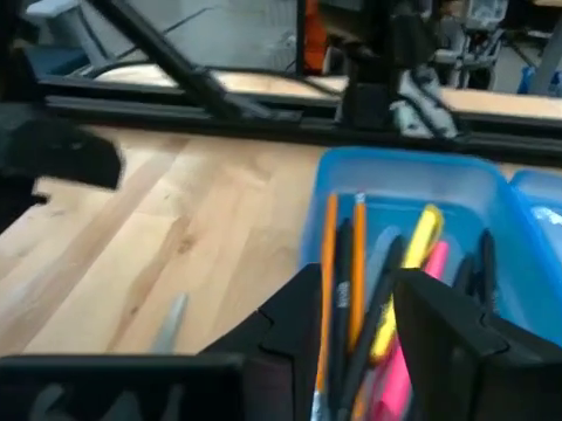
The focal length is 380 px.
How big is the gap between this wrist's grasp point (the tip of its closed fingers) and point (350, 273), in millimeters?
132

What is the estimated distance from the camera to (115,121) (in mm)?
406

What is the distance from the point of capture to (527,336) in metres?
0.060

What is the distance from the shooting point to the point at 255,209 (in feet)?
0.983

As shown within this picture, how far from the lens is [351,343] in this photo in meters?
0.197

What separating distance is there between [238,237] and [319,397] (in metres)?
0.127

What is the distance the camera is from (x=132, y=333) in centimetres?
21.7

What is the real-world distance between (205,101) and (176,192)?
10.4cm

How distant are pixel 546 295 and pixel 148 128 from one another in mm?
374

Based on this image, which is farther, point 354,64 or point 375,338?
point 354,64

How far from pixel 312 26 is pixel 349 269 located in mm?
2190

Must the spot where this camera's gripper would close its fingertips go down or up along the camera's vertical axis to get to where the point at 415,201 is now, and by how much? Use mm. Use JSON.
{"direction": "up", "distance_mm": 26}

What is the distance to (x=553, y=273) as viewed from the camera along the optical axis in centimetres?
19.3

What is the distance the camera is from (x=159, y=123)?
397mm

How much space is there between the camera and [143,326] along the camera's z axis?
22.1 centimetres

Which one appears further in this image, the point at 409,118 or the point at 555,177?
the point at 409,118

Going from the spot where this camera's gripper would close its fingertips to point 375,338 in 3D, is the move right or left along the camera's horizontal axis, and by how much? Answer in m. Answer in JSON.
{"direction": "right", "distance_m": 0.028}

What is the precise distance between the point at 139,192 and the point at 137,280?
0.097 m

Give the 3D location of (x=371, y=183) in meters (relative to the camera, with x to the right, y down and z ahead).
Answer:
(0.074, -0.022, 0.298)

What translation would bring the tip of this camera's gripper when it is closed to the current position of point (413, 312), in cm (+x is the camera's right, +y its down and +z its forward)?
(0.9, 0.5, -2.4)

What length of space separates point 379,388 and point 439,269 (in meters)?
0.091

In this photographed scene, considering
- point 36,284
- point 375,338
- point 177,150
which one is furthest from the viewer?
point 177,150

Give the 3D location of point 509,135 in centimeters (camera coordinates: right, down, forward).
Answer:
(23.3, -7.7, 36.1)

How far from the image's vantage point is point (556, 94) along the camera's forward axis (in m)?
2.048

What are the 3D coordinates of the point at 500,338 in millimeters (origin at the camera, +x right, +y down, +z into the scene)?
(37, 21, 59)

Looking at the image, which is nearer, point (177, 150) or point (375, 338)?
point (375, 338)

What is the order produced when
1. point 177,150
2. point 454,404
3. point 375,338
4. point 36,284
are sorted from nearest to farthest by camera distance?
1. point 454,404
2. point 375,338
3. point 36,284
4. point 177,150
